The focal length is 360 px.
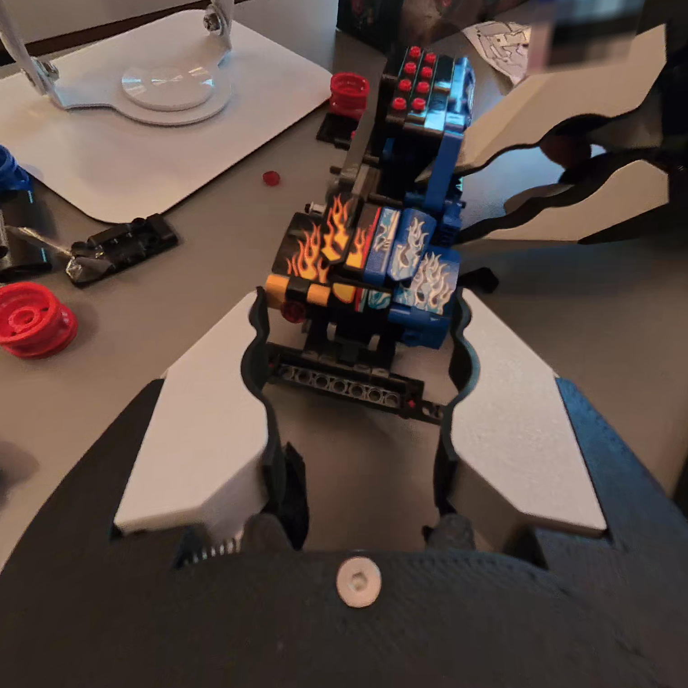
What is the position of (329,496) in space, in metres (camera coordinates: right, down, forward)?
(-0.005, 0.067, 0.166)

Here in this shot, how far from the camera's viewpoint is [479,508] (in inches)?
2.64

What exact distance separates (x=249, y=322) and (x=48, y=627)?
75mm

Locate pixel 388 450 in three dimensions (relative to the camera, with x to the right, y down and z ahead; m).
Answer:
(0.023, 0.051, 0.177)

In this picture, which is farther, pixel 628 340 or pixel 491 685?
pixel 628 340

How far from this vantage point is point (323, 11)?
356 mm

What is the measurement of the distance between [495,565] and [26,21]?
0.471 meters

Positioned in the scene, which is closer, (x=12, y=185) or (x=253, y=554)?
(x=253, y=554)

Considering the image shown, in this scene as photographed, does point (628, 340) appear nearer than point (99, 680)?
No

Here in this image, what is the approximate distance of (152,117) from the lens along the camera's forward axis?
249 millimetres

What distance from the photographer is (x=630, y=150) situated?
162 mm

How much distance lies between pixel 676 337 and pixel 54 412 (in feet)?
1.135

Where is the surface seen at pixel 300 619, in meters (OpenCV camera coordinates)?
(-0.005, 0.034, 0.048)

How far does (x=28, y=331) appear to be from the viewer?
0.166 m

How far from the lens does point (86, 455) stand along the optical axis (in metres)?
0.074

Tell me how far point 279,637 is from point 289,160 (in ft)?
0.890

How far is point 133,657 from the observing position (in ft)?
0.150

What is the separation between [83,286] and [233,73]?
214 millimetres

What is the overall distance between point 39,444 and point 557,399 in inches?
7.86

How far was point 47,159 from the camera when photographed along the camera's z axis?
23.1 centimetres

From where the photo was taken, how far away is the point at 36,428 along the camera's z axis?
168mm
